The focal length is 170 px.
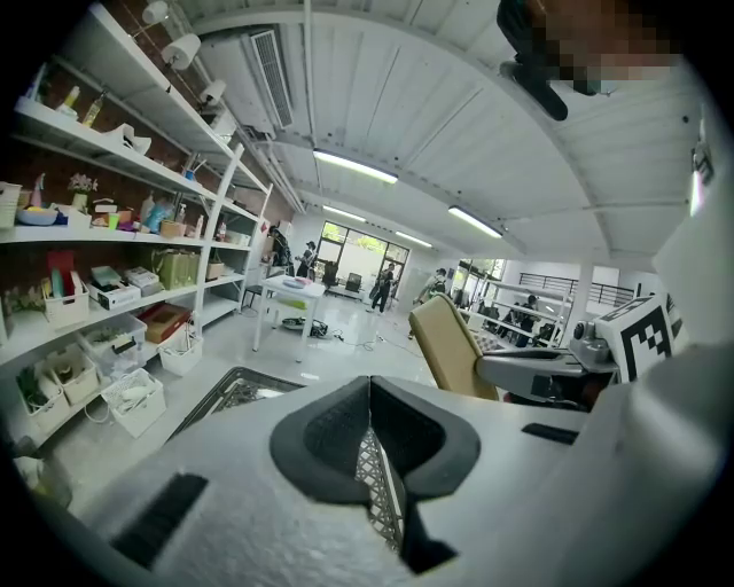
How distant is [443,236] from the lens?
464.3 centimetres

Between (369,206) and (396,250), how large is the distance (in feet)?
4.887

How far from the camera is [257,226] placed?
2182 millimetres

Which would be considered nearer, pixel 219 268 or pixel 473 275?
pixel 219 268

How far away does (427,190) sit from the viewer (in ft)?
8.482

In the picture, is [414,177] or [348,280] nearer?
[414,177]

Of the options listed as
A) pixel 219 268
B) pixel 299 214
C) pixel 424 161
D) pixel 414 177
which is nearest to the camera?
pixel 219 268

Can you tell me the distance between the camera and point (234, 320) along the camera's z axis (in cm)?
201.1

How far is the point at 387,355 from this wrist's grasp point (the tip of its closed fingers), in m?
2.632

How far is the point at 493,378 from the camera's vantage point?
0.130 metres

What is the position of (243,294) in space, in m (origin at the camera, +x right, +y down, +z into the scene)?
(-1.887, 0.022, 2.312)

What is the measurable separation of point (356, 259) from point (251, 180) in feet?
11.649

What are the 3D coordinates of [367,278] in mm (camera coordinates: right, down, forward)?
(-10, -433, 5085)

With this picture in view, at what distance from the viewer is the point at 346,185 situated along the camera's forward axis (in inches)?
139.22

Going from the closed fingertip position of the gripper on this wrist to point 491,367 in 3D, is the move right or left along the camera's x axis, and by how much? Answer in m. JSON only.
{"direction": "right", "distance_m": 0.108}

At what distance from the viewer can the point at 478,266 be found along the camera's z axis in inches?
200.86

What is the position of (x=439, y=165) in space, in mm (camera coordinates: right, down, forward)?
(1031, -1826, 2057)

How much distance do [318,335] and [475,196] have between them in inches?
134.11

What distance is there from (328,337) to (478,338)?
2254 millimetres

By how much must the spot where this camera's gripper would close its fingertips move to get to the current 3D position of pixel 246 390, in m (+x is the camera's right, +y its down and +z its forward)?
(-0.430, 0.286, 0.372)

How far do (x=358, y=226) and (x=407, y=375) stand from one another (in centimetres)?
418.0

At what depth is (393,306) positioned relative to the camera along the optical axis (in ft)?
16.984

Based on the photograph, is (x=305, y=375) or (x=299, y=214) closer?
(x=305, y=375)

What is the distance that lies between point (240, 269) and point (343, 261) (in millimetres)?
3110

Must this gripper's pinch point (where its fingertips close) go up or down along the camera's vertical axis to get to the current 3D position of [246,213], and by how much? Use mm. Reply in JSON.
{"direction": "up", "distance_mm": 1004}

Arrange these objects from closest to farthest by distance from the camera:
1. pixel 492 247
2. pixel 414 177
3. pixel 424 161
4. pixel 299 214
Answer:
pixel 424 161 → pixel 414 177 → pixel 492 247 → pixel 299 214

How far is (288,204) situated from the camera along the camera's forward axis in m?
4.704
